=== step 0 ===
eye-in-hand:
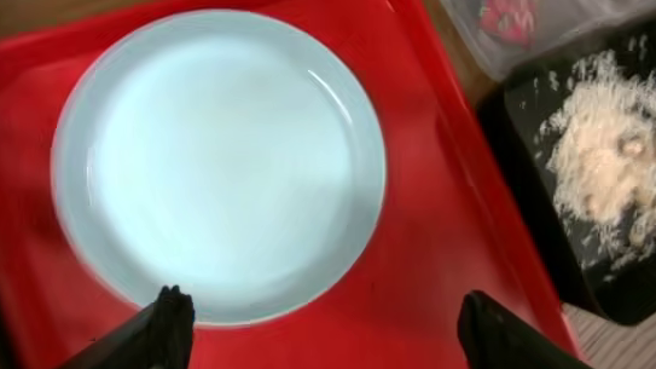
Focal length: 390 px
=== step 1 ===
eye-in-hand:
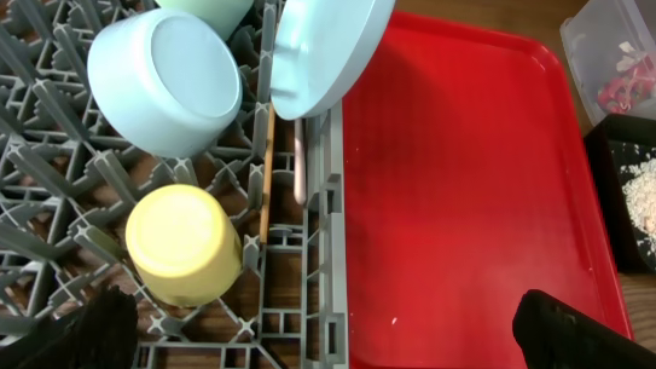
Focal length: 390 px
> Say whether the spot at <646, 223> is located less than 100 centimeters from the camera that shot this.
Yes.
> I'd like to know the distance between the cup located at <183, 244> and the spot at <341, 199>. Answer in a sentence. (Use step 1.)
The segment joining the cup located at <183, 244> and the spot at <341, 199> has a length of 10.8 centimeters.
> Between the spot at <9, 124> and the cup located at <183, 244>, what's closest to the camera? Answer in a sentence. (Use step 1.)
Measured from the camera, the closer of the spot at <9, 124> and the cup located at <183, 244> is the cup located at <183, 244>.
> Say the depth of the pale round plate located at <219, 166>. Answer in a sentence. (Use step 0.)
The range from the camera to the pale round plate located at <219, 166> is 23.8 centimeters.
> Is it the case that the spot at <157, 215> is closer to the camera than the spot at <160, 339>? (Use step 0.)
No.
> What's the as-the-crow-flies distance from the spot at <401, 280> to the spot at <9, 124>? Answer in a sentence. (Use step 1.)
The spot at <401, 280> and the spot at <9, 124> sit about 36.0 centimeters from each other.
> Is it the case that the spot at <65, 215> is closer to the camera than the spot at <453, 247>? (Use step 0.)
Yes.
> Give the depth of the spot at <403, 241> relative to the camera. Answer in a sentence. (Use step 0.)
The spot at <403, 241> has a depth from the camera of 26.4 centimeters.
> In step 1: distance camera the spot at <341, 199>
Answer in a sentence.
From the lens, the spot at <341, 199> is about 27.7 centimeters away.
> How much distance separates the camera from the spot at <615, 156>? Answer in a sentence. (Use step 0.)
From the lens, the spot at <615, 156> is about 30.9 centimeters away.
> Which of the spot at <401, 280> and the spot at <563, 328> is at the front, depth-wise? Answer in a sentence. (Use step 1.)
Between the spot at <401, 280> and the spot at <563, 328>, the one that comes first in depth is the spot at <563, 328>.
